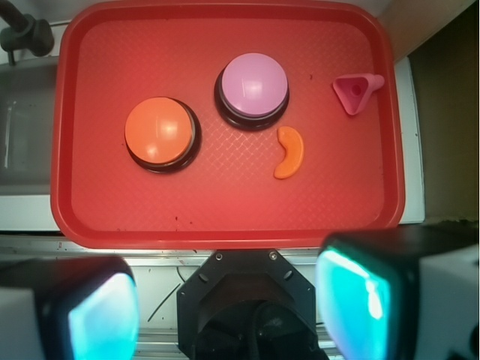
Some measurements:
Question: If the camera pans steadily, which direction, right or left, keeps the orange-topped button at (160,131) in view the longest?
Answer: Left.

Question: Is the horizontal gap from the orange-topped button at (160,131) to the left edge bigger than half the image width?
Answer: No.

